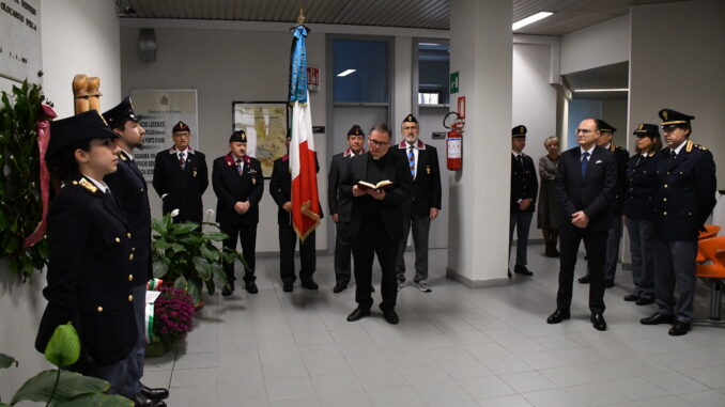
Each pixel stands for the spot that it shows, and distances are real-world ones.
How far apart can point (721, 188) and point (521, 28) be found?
3061mm

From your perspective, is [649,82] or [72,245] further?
[649,82]

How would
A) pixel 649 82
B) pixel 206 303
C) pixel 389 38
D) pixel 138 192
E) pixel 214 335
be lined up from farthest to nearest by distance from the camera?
pixel 389 38, pixel 649 82, pixel 206 303, pixel 214 335, pixel 138 192

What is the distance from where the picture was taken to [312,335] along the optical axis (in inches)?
167

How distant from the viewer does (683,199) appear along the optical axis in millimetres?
4246

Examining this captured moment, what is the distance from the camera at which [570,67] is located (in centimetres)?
788

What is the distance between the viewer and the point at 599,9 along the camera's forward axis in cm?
657

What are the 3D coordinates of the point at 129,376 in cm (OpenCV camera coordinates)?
(-113, 84, 280)

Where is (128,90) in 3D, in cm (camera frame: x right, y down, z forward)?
(-278, -135, 689)

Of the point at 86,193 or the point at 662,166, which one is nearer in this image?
the point at 86,193

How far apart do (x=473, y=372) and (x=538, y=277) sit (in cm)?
295

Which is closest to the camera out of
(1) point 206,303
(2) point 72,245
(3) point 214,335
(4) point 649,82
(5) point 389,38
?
(2) point 72,245

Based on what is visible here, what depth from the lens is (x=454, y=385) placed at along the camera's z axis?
335 centimetres

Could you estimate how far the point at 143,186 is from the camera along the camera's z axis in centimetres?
294

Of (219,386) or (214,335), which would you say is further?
(214,335)

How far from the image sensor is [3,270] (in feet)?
7.24

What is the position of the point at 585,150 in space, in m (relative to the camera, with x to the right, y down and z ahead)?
(1.69, -0.41, 4.38)

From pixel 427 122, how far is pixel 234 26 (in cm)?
279

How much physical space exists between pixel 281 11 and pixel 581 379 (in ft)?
16.6

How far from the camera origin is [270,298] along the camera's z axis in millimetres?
5309

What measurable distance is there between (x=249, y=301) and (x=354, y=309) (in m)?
0.98

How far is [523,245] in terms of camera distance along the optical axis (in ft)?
21.0

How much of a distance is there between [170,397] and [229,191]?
2567mm
